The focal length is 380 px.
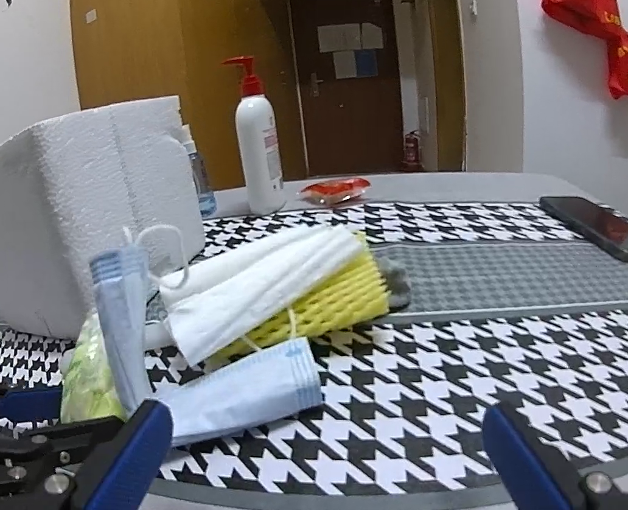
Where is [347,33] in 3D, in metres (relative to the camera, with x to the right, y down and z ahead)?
(0.297, -2.164, 3.151)

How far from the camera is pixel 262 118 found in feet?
1.290

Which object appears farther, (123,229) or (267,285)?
(123,229)

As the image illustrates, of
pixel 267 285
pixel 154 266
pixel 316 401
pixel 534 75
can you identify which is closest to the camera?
pixel 316 401

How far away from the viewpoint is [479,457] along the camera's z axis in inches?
4.69

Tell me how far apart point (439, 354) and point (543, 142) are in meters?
1.256

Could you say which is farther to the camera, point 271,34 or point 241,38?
point 271,34

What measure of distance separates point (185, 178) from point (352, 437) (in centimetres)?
26.8

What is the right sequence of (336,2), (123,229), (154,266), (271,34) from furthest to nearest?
(336,2) > (271,34) > (154,266) > (123,229)

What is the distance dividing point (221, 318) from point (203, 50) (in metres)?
1.587

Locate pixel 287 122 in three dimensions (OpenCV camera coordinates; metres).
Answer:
(-0.226, -1.118, 3.005)

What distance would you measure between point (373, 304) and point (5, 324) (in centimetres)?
34.9

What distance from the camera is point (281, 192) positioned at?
442 mm

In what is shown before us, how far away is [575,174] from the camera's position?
1109 mm

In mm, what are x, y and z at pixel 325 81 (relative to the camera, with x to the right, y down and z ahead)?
(97, -1711, 3385)

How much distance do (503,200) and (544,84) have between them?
38.64 inches

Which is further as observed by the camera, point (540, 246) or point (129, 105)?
point (540, 246)

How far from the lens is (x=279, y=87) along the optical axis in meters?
2.745

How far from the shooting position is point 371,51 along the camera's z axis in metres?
3.198

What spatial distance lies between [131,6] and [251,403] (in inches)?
64.62

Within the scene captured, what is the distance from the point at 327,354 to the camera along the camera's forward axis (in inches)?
7.61

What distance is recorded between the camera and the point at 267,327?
0.182 meters

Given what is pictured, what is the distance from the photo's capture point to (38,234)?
0.193m
